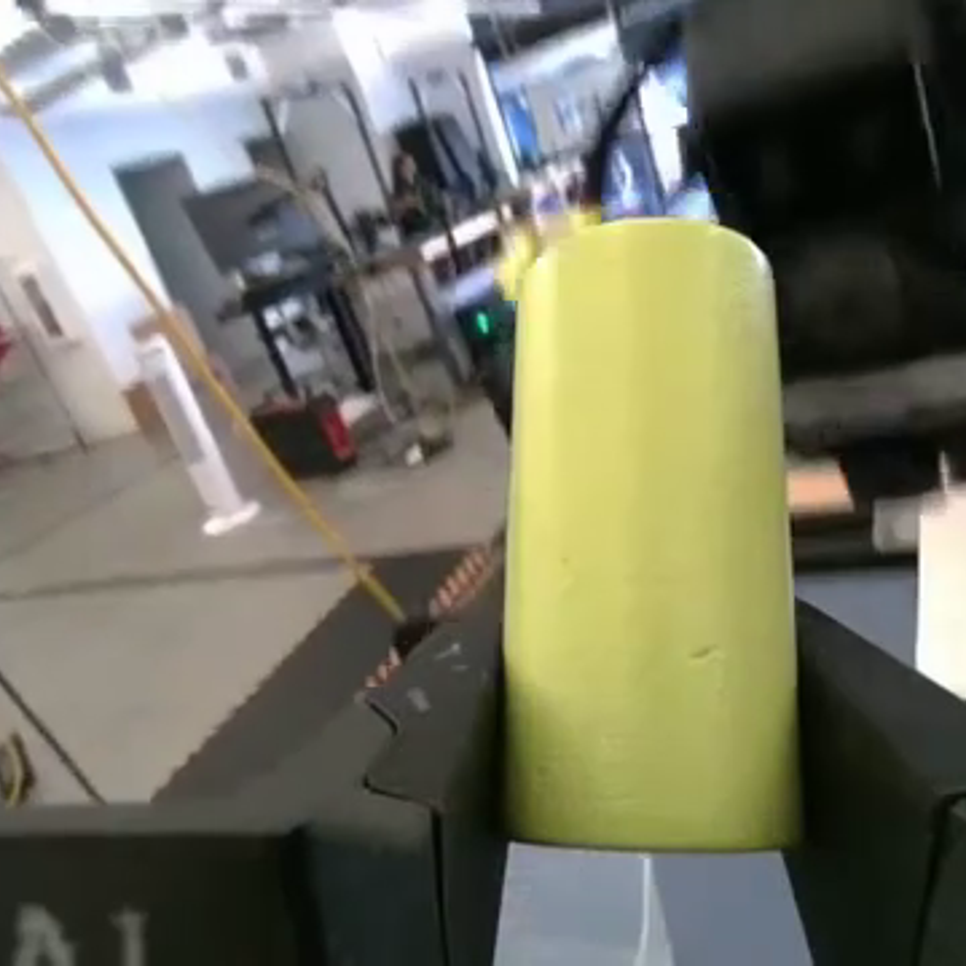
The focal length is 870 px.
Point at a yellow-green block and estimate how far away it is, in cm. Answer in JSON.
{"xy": [653, 666], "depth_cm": 7.9}
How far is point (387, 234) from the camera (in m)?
4.738
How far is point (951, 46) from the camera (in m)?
0.160
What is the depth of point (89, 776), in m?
2.320
